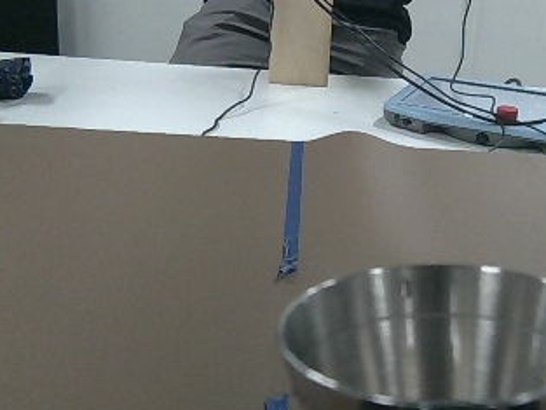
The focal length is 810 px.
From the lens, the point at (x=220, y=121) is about 109 centimetres away.
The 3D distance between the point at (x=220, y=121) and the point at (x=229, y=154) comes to 44 centimetres.
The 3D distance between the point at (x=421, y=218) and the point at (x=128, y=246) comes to 19 centimetres.
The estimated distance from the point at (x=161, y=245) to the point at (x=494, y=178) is 28 centimetres.
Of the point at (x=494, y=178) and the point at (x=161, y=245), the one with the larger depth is the point at (x=494, y=178).
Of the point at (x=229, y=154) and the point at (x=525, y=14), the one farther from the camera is the point at (x=525, y=14).
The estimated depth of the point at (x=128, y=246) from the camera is 50 centimetres.
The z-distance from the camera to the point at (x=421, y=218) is 55 centimetres.
